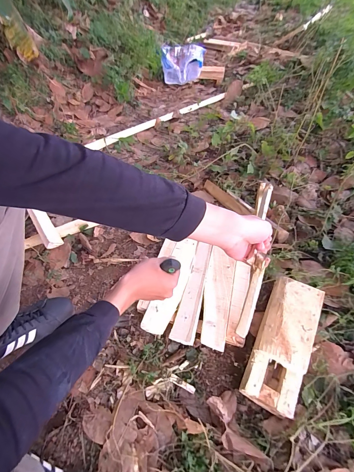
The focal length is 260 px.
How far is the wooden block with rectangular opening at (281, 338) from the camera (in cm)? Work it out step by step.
Opposite edges: (302, 283), (265, 409)
Actual size ≈ 27.6 cm
Apparent size = √((302 - 265)² + (409 - 283)²) = 131 px
Distance = focal length × actual size / apparent size = 260 × 27.6 / 131 = 54.8 cm
